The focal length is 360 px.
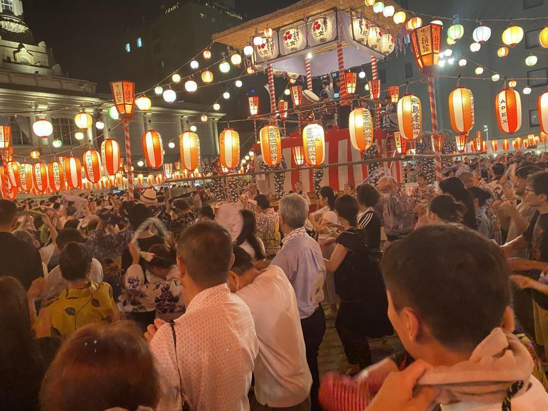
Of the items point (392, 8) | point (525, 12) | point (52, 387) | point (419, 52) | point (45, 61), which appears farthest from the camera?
point (45, 61)

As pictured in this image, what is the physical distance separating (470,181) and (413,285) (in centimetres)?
531

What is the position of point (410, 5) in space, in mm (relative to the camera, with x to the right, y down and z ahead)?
(12151, -17762, 32062)

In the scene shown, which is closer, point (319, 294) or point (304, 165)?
point (319, 294)

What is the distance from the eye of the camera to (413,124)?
8.23 metres

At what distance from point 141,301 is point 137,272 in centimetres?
25

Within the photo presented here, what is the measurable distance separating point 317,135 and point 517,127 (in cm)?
462

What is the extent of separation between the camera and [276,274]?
2.39 m

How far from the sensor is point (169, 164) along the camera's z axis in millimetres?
27484

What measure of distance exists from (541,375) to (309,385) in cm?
142

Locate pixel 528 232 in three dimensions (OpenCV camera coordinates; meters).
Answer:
(2.56, 0.27, 3.63)

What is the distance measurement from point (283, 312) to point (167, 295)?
1170 millimetres

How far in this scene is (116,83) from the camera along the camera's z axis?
7977 millimetres

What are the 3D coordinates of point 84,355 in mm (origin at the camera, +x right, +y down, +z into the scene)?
(-567, 450, 1081)

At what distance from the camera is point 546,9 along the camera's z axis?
2569cm

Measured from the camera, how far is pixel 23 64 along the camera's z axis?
31.8m

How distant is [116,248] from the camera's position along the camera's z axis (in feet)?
19.5

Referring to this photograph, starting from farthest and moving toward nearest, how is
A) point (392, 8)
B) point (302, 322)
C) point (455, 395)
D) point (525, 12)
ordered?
point (525, 12) → point (392, 8) → point (302, 322) → point (455, 395)

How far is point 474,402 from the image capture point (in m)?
0.85

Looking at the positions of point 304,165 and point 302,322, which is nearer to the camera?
point 302,322

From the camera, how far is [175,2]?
46.2 m

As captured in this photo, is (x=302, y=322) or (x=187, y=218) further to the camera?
(x=187, y=218)

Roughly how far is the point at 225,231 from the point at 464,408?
1349 mm
